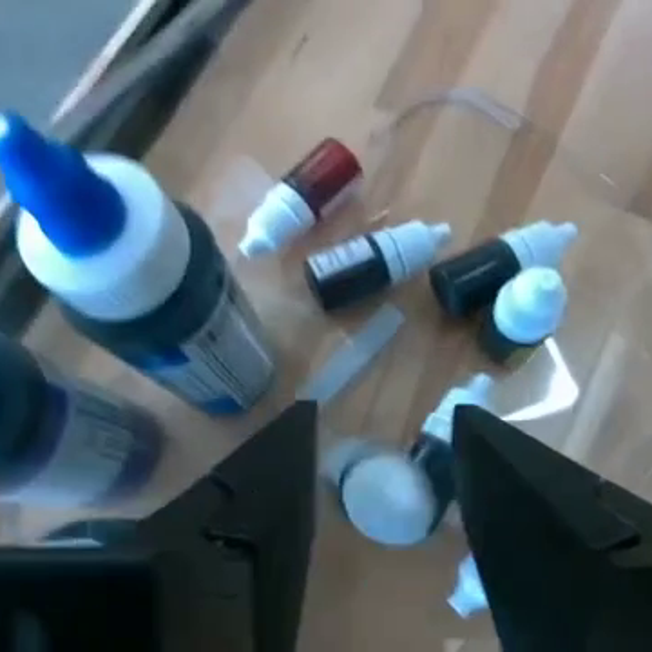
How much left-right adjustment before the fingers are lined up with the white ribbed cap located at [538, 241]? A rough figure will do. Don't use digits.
right: five centimetres
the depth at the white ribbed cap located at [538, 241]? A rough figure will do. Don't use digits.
seventeen centimetres
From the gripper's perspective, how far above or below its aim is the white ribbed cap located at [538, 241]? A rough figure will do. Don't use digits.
up: two centimetres
